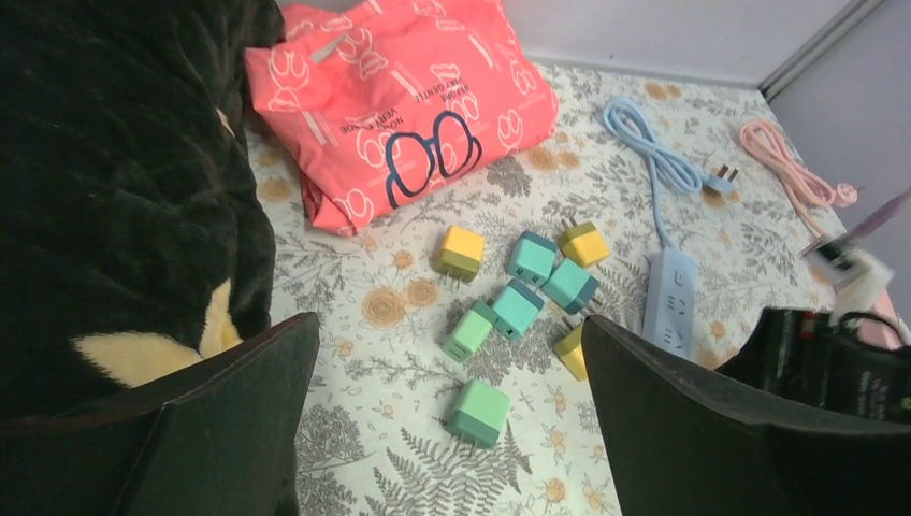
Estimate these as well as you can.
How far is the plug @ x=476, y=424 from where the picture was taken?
37.8 centimeters
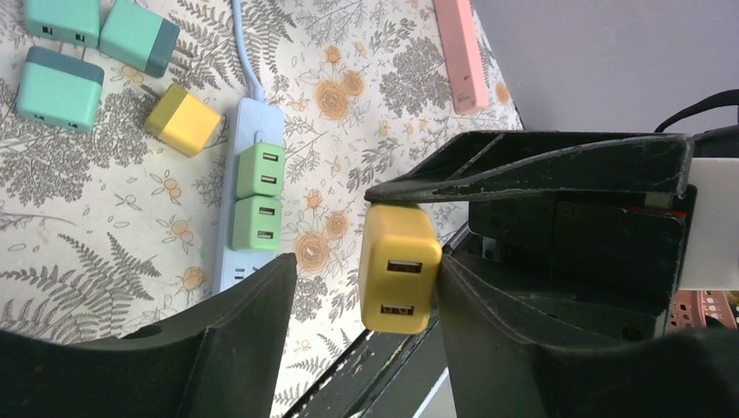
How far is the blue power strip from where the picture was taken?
33.4 centimeters
